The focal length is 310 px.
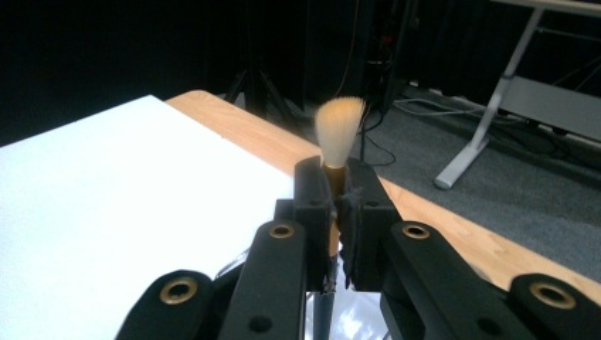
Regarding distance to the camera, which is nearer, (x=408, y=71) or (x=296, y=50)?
(x=296, y=50)

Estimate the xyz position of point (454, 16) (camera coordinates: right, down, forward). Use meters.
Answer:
(0.849, -0.844, 1.683)

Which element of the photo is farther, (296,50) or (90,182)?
(296,50)

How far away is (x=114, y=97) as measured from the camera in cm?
112.0

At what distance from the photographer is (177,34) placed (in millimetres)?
1219

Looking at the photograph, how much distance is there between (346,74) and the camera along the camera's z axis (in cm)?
147.7

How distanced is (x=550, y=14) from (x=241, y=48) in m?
1.268

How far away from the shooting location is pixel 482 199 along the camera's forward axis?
1.299 m

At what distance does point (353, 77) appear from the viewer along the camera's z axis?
1.486 m

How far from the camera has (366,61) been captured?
57.72 inches

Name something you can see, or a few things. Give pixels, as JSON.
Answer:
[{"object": "makeup brush", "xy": [339, 131]}]

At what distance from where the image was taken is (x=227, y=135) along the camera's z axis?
1.597 ft

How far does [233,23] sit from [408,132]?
104.4 centimetres

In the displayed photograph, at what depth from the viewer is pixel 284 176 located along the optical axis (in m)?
0.389

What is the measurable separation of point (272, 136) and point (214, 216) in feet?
0.642

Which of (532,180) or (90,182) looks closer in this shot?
(90,182)

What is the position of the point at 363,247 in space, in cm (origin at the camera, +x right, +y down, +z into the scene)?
(1.6, 2.0, 7.8)

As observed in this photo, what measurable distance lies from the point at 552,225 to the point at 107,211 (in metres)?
1.493
